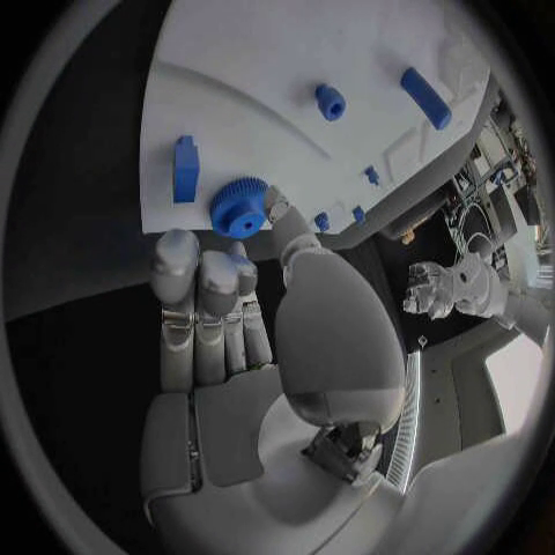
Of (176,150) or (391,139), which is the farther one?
(391,139)

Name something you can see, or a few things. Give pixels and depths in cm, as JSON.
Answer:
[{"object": "small blue block", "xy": [185, 168], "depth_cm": 5.9}]

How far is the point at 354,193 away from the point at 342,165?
0.09 metres

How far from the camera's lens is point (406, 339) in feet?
7.32

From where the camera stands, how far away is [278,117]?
7.6cm

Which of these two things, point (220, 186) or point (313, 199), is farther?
point (313, 199)

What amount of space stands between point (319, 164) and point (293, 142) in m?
0.04

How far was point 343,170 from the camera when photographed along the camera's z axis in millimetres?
148

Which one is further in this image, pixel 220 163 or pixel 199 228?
pixel 199 228

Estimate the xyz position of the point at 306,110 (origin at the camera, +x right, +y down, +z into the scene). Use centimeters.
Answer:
(2.1, -8.3, 7.4)

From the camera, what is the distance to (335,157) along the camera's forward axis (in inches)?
4.95

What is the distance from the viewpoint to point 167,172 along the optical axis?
79 mm

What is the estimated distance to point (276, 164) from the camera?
114 millimetres

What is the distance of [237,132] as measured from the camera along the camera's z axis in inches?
3.05

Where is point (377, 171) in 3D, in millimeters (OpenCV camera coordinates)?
(145, -118, 169)

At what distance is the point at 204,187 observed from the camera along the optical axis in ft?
0.34

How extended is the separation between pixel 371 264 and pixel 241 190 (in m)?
2.28

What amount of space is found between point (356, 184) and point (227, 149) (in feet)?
0.59
